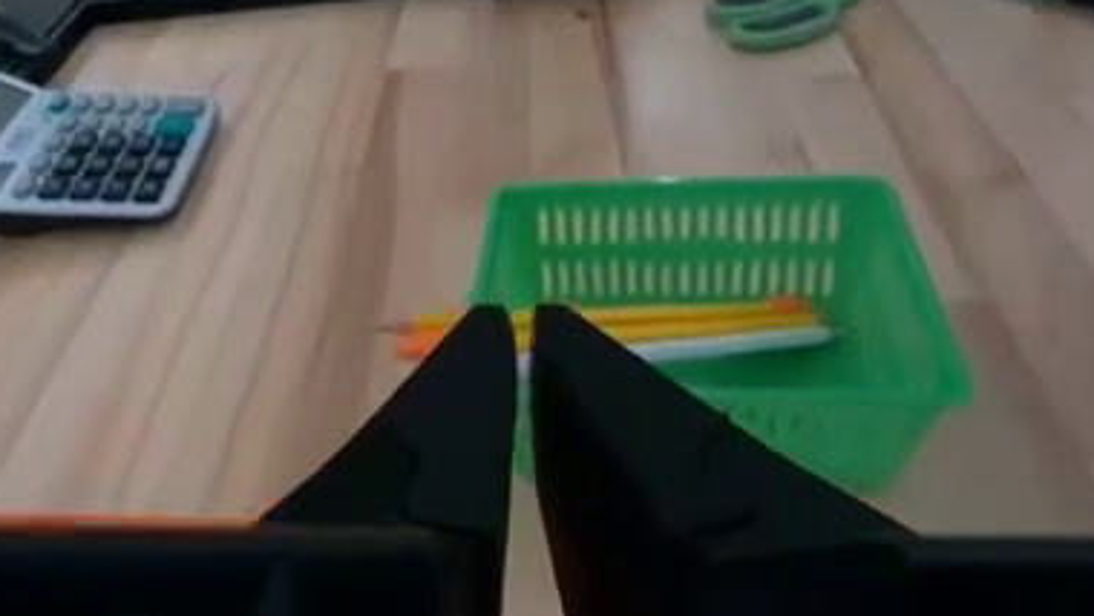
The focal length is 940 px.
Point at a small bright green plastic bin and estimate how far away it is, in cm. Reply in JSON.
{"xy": [611, 243], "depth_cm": 37.8}
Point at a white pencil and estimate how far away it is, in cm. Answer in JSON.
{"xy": [735, 346], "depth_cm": 33.3}
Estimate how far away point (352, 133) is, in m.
0.541
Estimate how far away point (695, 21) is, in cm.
59.6
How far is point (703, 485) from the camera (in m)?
0.065
